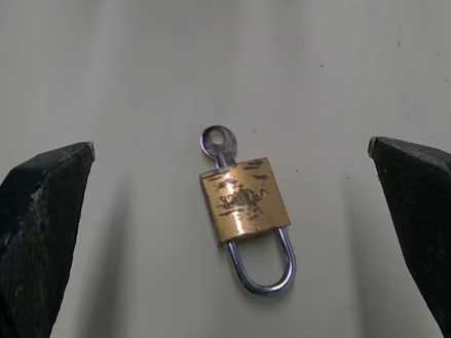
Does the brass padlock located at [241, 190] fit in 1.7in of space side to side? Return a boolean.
True
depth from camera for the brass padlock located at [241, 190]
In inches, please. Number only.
5.0
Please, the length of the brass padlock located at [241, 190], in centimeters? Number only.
5.7
